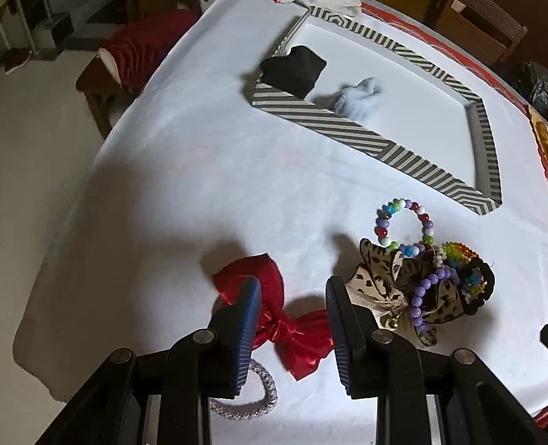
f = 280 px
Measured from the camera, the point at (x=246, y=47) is 313 mm away.
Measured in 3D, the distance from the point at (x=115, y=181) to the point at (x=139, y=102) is 105 mm.
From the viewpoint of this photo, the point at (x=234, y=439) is 171 mm away.
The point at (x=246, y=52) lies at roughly 308 mm from the camera.
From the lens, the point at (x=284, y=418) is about 185 mm away.
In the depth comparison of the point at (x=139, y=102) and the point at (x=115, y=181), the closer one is the point at (x=115, y=181).
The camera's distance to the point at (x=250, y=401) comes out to 185 mm.
